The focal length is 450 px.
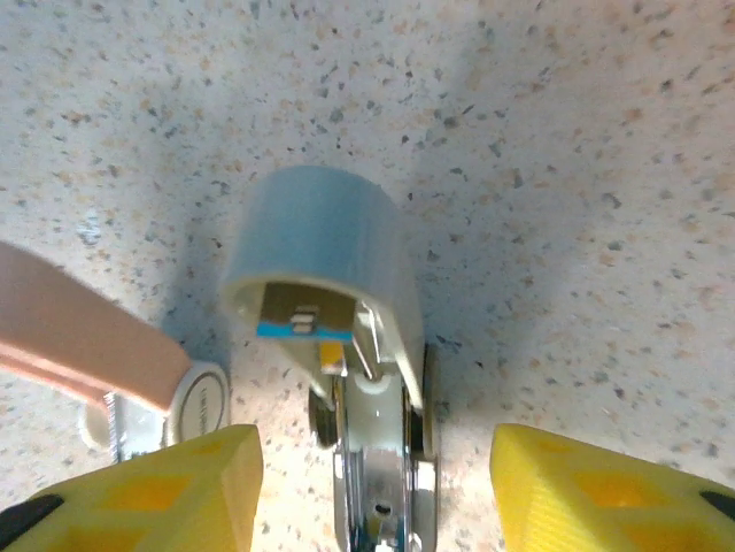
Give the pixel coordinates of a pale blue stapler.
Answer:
[327, 247]

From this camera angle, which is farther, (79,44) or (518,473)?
(79,44)

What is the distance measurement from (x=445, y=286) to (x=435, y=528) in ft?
0.198

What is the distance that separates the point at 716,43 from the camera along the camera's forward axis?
9.6 centimetres

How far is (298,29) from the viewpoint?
0.376ft

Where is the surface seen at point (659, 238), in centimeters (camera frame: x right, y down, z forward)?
(6.7, -1.0, 10.2)

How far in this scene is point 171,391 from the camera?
10.6 centimetres

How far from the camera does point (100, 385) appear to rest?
0.087 m

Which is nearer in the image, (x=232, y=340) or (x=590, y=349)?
(x=590, y=349)

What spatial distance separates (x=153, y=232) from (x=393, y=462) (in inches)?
3.62

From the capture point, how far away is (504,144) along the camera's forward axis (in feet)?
0.351

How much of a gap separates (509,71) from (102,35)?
0.370 feet

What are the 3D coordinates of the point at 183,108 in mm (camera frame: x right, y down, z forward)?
(-52, -48, 124)

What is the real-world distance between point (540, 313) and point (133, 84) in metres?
0.127

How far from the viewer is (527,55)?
0.341 feet

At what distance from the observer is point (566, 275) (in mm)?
107

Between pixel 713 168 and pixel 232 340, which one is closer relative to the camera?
pixel 713 168

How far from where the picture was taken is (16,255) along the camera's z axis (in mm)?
70
